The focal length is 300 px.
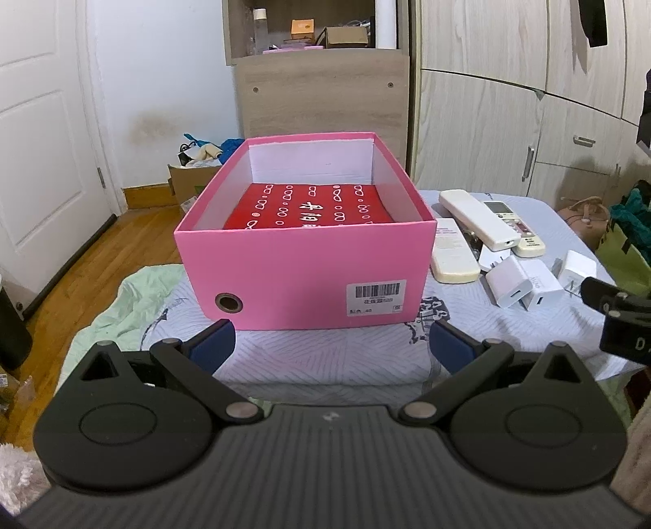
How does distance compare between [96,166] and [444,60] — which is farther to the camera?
[96,166]

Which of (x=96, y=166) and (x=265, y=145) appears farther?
(x=96, y=166)

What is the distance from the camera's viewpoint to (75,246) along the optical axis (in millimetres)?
980

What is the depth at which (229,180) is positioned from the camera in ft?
1.20

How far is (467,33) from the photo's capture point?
0.55m

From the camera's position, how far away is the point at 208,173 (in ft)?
3.12

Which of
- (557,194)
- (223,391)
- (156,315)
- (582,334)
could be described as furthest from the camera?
(557,194)

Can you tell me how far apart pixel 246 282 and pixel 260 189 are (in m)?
0.25

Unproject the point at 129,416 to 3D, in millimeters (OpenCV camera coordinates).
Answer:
(-44, 36, 49)

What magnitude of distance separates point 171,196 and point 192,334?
125.6 centimetres

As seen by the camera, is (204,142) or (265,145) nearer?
(265,145)

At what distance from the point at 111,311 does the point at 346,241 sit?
738 millimetres

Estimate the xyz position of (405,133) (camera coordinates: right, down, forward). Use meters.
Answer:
(0.201, -0.321, 0.752)

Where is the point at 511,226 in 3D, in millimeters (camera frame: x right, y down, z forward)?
(265, -39, 386)

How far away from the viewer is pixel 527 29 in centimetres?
50.6

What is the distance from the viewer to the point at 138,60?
92.8cm

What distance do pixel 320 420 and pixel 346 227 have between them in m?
0.16

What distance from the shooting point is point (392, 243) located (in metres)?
0.22

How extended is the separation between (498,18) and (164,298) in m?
1.18

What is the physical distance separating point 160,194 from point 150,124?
0.35 meters

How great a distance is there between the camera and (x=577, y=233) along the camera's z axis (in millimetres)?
692

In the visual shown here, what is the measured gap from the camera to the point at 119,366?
0.07 metres

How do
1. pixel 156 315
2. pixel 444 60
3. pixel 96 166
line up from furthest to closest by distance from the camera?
pixel 96 166 > pixel 156 315 > pixel 444 60
